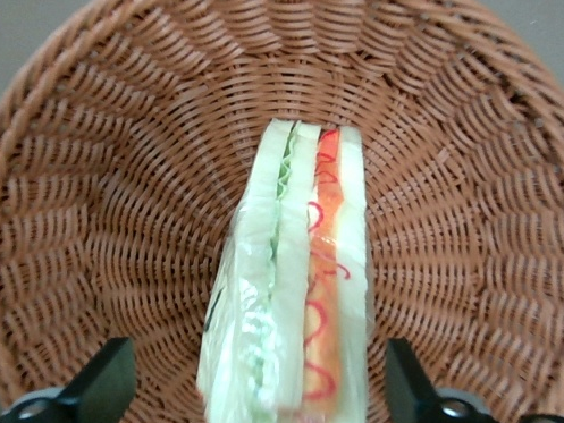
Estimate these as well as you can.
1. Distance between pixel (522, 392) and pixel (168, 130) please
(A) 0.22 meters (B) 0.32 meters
(A)
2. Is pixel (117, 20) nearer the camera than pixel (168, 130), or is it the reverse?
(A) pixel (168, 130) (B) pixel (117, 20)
(B)
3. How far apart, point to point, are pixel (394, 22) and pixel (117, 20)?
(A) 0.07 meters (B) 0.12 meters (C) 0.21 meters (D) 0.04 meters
(B)
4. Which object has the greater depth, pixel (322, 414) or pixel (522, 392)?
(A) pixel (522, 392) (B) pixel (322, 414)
(A)
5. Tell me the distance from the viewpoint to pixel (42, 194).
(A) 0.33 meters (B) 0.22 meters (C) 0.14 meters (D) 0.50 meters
(B)
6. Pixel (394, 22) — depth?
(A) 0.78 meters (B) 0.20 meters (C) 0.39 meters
(B)
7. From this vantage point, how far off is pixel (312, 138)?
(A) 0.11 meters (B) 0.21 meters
(B)
